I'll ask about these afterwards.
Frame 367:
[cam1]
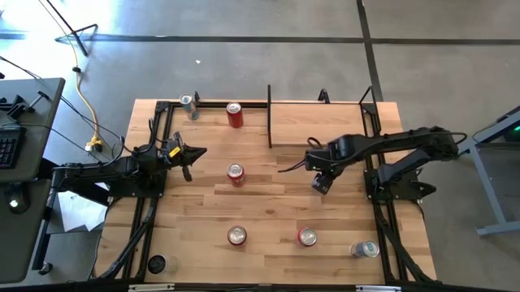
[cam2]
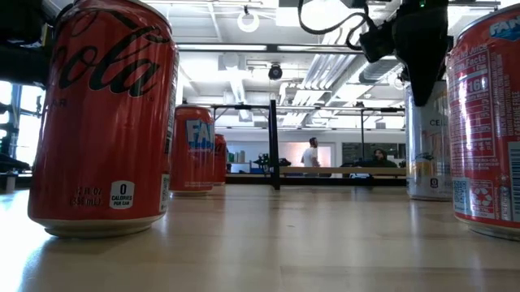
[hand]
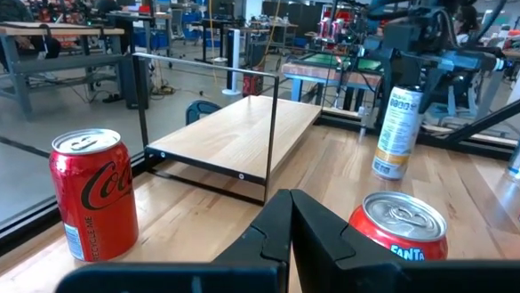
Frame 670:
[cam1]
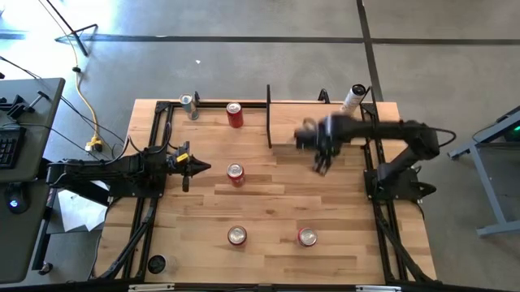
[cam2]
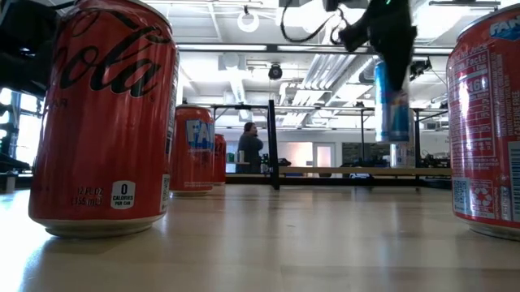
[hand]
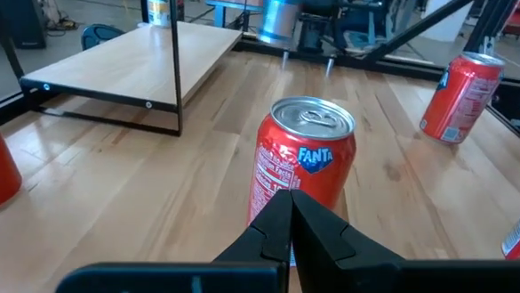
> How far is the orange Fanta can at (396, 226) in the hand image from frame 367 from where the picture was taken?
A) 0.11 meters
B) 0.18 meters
B
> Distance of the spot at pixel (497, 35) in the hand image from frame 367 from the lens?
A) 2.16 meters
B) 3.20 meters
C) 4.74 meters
B
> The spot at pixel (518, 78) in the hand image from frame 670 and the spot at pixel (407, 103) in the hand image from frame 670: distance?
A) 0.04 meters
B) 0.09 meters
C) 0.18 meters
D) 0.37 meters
D
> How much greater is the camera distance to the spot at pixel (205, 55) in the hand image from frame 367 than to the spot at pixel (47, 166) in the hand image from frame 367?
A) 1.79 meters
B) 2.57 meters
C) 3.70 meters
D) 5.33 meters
B
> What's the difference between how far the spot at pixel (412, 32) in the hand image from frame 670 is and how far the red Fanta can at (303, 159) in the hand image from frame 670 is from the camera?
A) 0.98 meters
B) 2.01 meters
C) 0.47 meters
C
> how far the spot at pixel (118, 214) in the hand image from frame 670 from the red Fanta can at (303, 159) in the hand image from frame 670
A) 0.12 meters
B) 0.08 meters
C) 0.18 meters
C
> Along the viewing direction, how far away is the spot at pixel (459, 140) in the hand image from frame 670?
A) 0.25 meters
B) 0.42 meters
B
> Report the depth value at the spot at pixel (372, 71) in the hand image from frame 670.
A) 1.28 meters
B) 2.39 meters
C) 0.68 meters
C
